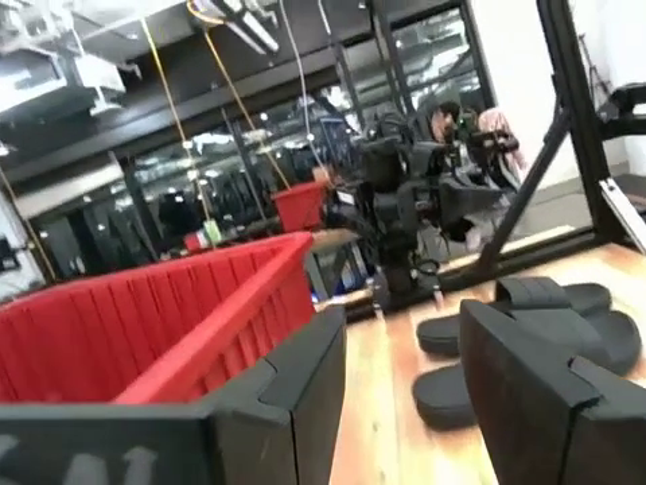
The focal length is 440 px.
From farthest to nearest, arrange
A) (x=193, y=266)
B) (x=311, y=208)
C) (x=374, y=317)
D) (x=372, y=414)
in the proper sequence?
(x=311, y=208) → (x=374, y=317) → (x=193, y=266) → (x=372, y=414)

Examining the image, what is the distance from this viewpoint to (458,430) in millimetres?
414

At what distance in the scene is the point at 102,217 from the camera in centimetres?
489.1

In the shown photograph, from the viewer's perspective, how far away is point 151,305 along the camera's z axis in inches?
26.21

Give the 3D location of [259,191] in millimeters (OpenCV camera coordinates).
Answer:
(-641, -518, 4587)

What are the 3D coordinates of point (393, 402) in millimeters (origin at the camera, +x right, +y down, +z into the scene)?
(84, 188, 505)

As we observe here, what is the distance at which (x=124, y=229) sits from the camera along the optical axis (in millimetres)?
4878

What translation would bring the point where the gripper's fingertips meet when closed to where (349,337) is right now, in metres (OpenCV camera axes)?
(0.026, 0.144, 0.644)

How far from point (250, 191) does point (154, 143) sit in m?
1.14

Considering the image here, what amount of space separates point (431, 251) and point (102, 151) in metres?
4.86

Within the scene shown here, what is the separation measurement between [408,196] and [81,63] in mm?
4810

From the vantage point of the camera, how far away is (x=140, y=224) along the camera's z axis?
484.8cm

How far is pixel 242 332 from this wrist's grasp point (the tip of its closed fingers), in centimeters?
26.8

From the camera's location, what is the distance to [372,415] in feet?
1.63

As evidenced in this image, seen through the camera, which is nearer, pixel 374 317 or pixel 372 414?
pixel 372 414

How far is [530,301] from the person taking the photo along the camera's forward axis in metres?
0.49

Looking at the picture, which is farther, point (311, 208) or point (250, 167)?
point (250, 167)

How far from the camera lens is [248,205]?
4640 millimetres

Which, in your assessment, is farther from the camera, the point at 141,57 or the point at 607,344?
the point at 141,57

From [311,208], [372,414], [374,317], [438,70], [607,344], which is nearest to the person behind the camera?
[607,344]

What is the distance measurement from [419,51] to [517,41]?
929 mm

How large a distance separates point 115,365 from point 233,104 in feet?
13.74

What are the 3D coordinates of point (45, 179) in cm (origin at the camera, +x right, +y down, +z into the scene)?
(-291.0, -65.8, 488.7)

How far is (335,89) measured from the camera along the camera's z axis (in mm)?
4269

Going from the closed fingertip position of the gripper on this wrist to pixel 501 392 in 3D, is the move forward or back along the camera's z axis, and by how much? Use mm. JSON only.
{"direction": "back", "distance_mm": 31}

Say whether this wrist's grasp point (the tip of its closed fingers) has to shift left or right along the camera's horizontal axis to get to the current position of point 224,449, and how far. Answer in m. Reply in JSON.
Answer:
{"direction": "left", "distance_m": 0.029}

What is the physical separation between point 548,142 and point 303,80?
3.93 m
